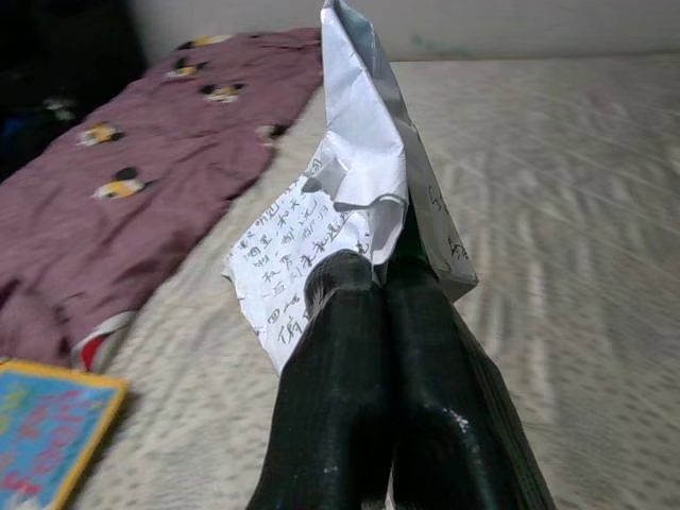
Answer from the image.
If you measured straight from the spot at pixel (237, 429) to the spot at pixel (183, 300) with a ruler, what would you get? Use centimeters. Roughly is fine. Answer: 24 cm
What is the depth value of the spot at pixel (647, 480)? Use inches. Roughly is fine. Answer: 15 in
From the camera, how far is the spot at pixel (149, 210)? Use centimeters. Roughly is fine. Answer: 79 cm
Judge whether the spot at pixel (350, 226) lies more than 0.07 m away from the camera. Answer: Yes
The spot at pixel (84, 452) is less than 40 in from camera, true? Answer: Yes
